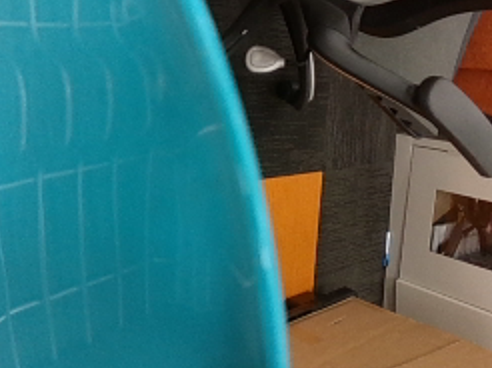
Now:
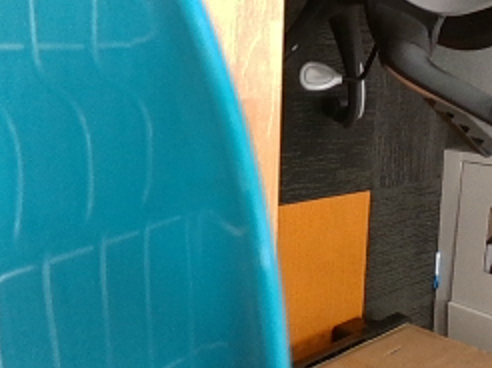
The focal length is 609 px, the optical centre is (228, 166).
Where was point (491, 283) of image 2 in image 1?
[437, 262]
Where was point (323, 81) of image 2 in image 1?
[266, 64]
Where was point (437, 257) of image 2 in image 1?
[387, 236]
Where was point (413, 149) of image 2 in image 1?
[365, 132]
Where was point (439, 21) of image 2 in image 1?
[358, 9]
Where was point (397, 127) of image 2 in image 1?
[349, 111]
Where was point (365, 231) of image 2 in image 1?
[316, 209]
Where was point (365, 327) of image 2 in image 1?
[313, 299]
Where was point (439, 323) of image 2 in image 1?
[388, 299]
